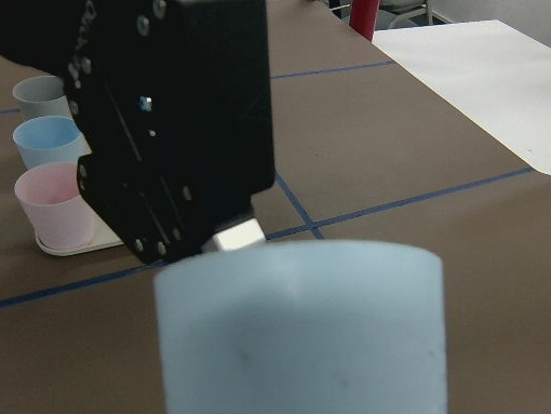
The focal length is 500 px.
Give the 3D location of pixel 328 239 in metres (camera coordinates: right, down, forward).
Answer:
(0.068, 0.041, 0.632)

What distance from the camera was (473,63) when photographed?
1.340 metres

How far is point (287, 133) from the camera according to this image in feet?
2.690

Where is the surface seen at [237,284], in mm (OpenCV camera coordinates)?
(-9, 18, 117)

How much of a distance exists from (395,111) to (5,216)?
639 mm

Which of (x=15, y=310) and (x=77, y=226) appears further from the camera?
(x=77, y=226)

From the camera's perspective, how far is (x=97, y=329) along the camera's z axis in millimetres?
511

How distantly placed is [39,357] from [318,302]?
45.4 cm

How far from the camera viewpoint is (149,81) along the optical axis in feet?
0.508

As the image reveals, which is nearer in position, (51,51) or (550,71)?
(51,51)

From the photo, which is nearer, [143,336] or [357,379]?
[357,379]

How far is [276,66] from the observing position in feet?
3.305

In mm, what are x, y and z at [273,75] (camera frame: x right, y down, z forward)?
(-3, -255, 978)

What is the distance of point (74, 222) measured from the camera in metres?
0.562

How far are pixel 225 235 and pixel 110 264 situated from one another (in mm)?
444

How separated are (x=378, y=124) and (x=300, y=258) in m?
0.777

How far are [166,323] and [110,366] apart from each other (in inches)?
15.55

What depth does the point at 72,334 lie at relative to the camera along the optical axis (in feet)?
1.656

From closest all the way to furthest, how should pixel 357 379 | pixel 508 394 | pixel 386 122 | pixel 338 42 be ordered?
1. pixel 357 379
2. pixel 508 394
3. pixel 386 122
4. pixel 338 42

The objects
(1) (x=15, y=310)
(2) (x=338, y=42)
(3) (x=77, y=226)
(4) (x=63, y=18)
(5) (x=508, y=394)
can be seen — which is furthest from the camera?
(2) (x=338, y=42)

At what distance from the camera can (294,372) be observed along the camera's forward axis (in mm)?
113

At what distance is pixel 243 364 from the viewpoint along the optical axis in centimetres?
11.5

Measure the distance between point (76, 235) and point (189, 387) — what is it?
49.8 cm
